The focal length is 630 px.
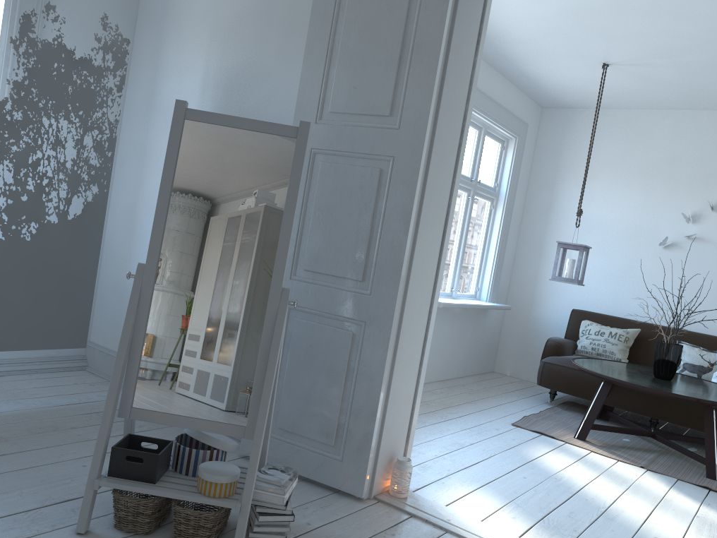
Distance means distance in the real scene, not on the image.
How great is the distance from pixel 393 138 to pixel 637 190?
412 cm

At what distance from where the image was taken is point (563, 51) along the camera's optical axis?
191 inches

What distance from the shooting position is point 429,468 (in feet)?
10.7

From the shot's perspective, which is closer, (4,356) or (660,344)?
(4,356)

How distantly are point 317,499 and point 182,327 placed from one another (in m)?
1.00

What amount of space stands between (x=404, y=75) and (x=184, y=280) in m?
1.27

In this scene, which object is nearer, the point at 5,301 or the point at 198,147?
the point at 198,147

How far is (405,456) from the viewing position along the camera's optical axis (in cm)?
295

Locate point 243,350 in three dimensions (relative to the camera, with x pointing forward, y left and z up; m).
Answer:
(2.20, 0.40, -0.29)

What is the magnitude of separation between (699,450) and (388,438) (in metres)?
3.14

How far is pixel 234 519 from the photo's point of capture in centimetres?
232

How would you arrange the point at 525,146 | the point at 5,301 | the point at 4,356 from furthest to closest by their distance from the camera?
the point at 525,146
the point at 4,356
the point at 5,301

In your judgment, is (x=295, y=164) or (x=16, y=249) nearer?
(x=295, y=164)

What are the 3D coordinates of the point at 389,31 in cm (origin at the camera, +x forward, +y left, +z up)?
(270, -13, 102)

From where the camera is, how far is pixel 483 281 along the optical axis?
612 cm

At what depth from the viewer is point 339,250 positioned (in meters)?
2.77

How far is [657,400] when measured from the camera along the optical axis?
15.8 feet

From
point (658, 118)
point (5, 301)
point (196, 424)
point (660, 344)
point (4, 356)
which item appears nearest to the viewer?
point (196, 424)

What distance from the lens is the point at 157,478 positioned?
2126 millimetres

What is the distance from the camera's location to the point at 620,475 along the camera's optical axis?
3.71 metres

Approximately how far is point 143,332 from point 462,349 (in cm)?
417

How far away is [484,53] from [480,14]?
245cm

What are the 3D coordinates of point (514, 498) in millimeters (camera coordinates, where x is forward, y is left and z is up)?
(3033, -763, -1121)
